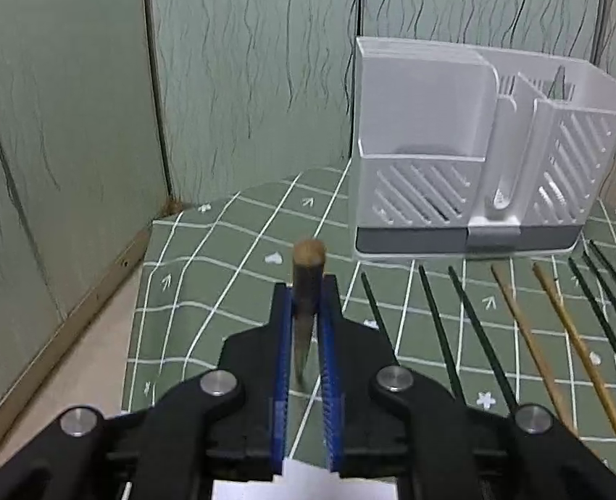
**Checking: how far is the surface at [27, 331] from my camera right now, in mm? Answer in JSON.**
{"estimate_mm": 680}

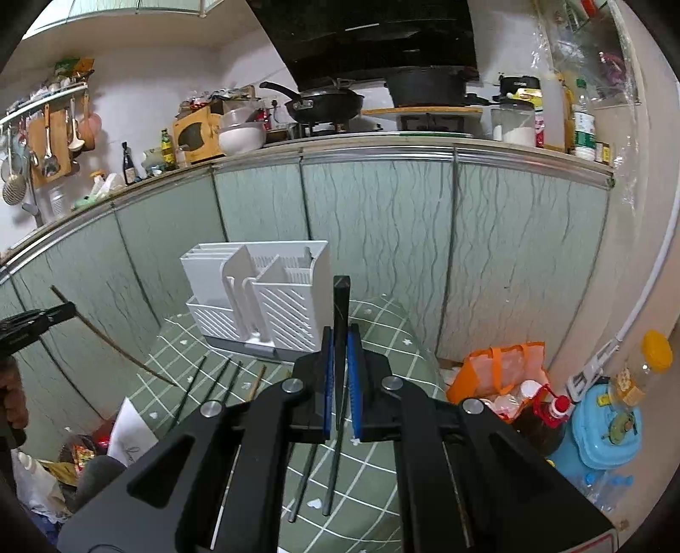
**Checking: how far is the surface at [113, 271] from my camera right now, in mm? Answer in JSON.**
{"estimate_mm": 628}

